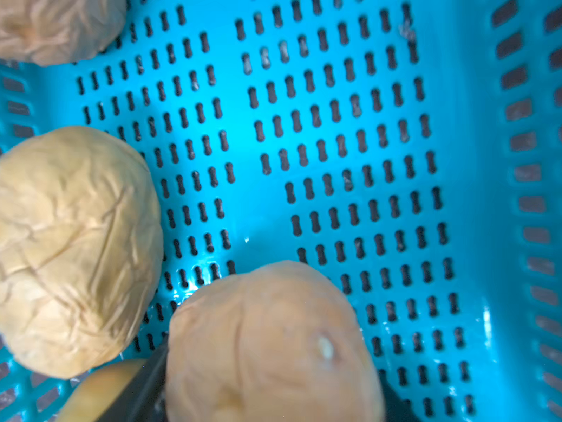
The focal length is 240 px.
[request] From where the camera is, is the surface at x=77, y=194 the more distant one compared to the surface at x=170, y=193? Reply YES or NO.
[reply] NO
[request] What's the camera depth reading for the surface at x=193, y=144? No need to be exact. Write numbers in words.
[reply] twelve centimetres
[request] Which lies at the greater depth: the surface at x=153, y=253 or the surface at x=352, y=265?
[reply] the surface at x=352, y=265
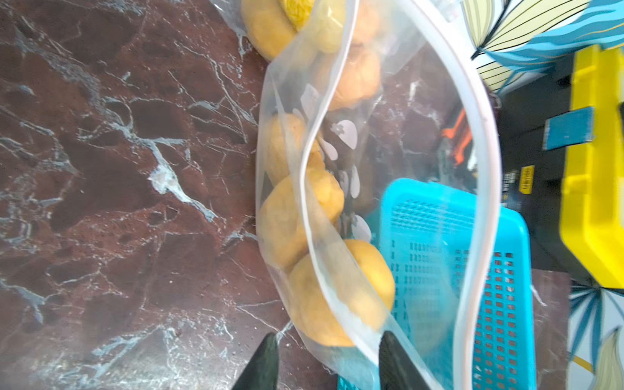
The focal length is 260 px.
[request] From where the camera is, is the surface at x=621, y=346 the more distant one compared to the surface at x=412, y=192? Reply YES or NO.
[reply] YES
[request] What's the camera depth reading for the surface at x=578, y=126? No need to be exact. Write numbers in words.
[reply] thirty-seven centimetres
[request] Which lies at the greater depth: the surface at x=528, y=171 or the surface at x=465, y=22?
[reply] the surface at x=465, y=22
